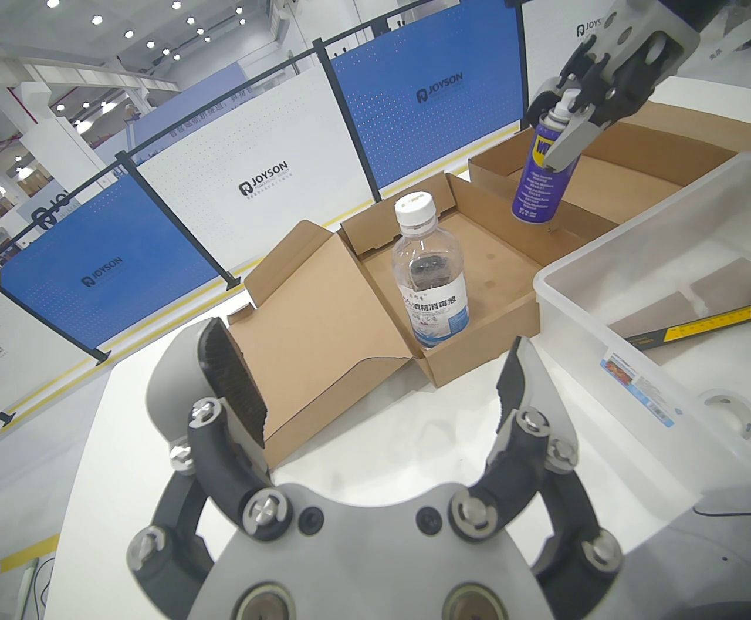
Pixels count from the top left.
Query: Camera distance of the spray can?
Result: 10 inches
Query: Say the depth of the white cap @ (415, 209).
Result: 8 inches
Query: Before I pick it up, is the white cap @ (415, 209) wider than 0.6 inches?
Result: yes
